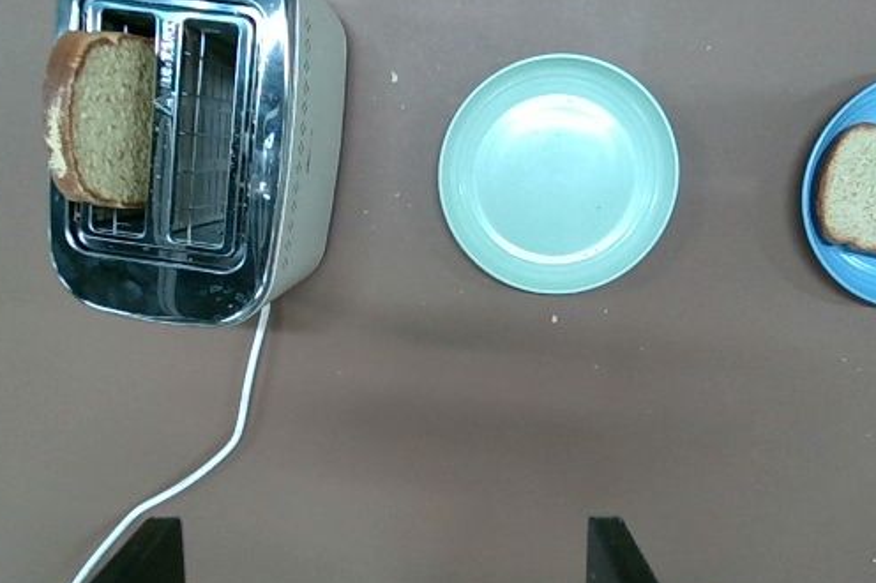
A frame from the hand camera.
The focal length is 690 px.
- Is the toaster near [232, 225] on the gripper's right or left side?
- Left, I think.
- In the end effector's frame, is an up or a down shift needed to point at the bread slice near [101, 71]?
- Move the gripper up.
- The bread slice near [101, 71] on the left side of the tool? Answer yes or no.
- Yes
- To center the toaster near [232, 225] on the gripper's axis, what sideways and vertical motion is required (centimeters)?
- You'd move 11.6 centimeters to the left and 6.8 centimeters up.
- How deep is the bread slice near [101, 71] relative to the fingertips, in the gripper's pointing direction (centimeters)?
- About 24.8 centimeters.
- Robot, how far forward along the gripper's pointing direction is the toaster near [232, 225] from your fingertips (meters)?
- Looks like 0.275 meters.
